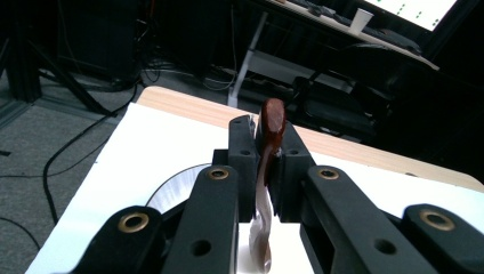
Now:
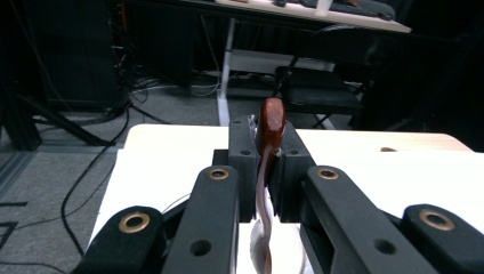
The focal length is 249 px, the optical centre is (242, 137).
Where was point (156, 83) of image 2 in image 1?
[171, 67]
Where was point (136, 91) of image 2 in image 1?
[149, 70]
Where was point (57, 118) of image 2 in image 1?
[64, 74]
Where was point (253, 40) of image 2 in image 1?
[277, 47]
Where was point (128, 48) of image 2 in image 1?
[151, 25]
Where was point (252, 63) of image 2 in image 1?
[272, 68]
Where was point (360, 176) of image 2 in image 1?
[386, 194]
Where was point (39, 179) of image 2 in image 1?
[29, 133]
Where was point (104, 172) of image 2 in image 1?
[98, 141]
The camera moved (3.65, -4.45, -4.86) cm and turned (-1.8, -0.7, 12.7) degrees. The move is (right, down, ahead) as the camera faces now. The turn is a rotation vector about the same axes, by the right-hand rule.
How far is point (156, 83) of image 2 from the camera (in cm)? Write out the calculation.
In image 1: (171, 67)
Lens distortion: small
With the camera's turn undone = (171, 67) rotated by (1.8, 0.7, -12.7) degrees = (159, 76)
Parallax in y = 76 - 83 = -7 px, too small to triangulate
Depth ≈ 191.4 cm
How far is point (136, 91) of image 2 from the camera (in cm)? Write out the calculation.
In image 1: (149, 70)
Lens distortion: small
With the camera's turn undone = (149, 70) rotated by (1.8, 0.7, -12.7) degrees = (138, 84)
Parallax in y = 84 - 91 = -7 px, too small to triangulate
Depth ≈ 180.3 cm
